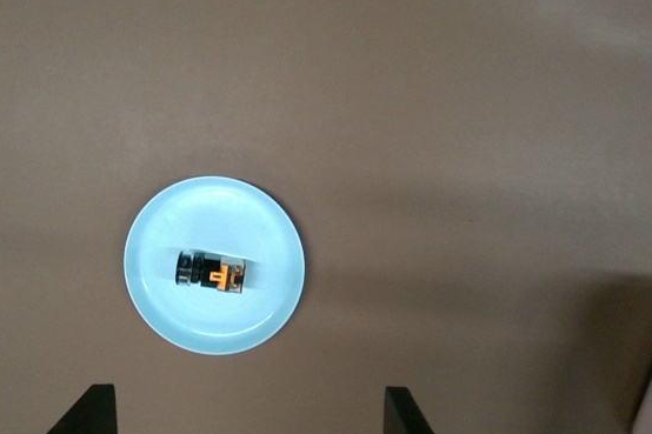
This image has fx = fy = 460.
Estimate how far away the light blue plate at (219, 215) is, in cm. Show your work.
Actual size ≈ 18.4 cm
Opposite edges: (125, 265), (304, 265)
Size in the image = 304 − 125 = 179 px
Depth = focal length × actual size ÷ size in the image = 460 × 18.4 ÷ 179 = 47.3 cm
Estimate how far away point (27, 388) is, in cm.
51.6
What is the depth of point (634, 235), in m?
0.452
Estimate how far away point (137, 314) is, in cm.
49.6
